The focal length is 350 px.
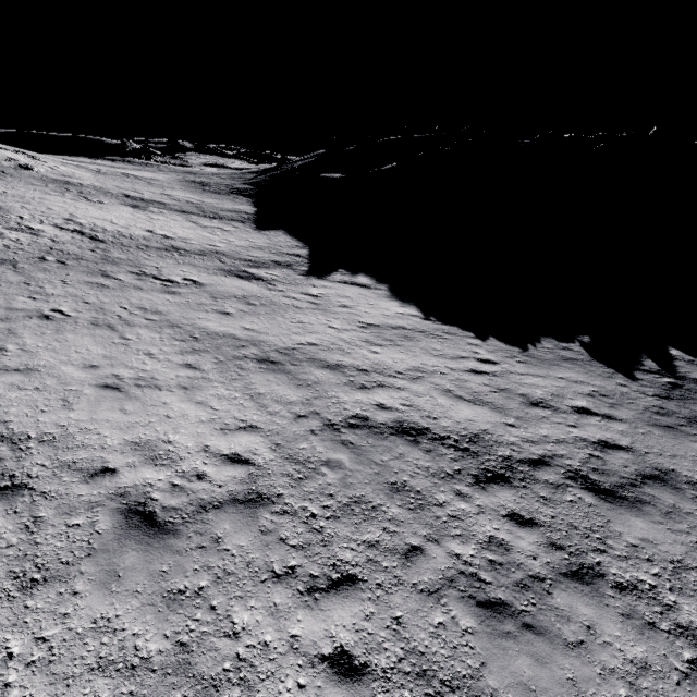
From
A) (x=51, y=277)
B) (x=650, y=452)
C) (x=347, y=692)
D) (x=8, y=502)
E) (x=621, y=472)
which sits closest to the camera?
(x=347, y=692)

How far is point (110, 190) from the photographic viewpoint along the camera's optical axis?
3634cm

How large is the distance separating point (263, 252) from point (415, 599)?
2305 cm

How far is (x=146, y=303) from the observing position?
1369cm

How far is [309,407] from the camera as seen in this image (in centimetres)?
932

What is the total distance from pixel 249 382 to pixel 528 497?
745 centimetres

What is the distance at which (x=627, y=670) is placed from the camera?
477 centimetres

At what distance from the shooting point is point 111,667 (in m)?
4.18

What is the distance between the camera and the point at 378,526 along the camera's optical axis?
641 cm

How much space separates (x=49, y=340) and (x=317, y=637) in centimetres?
1075

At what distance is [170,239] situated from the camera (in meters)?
23.3

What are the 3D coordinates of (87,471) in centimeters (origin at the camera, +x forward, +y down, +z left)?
(651, 229, 487)

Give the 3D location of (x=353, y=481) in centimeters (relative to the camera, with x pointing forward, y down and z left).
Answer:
(726, 278, -10)

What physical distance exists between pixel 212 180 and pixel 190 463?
63188 millimetres

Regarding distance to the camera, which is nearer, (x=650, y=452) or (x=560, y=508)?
(x=560, y=508)

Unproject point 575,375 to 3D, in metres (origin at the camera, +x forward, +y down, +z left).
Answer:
(12.16, 0.93, -7.92)

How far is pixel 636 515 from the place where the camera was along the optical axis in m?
7.11

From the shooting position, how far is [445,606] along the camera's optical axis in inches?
209

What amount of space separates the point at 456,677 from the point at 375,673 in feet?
3.54

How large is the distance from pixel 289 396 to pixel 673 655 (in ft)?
27.5

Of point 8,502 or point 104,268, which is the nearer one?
point 8,502

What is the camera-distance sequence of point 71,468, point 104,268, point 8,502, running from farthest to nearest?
point 104,268 → point 71,468 → point 8,502

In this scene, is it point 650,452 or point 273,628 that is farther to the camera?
point 650,452
